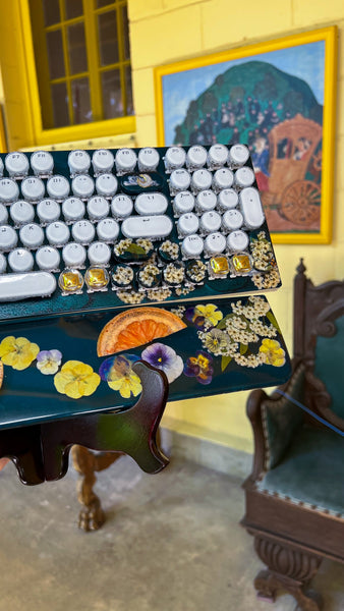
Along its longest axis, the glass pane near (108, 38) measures 0.25 m.
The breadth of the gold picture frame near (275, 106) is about 0.71 m.
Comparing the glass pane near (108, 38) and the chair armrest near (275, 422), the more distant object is the glass pane.
